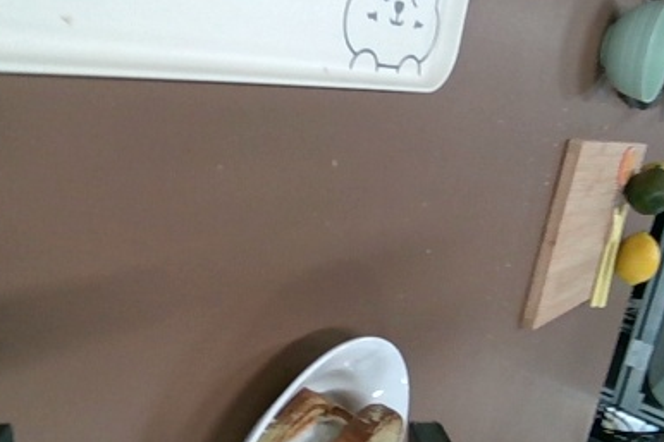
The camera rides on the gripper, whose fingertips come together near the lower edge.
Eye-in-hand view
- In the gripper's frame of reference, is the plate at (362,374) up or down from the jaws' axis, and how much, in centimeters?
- Down by 10.2 cm
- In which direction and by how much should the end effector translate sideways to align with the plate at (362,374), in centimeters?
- Right by 8.7 cm
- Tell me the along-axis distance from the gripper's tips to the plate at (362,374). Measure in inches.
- 12.2 in
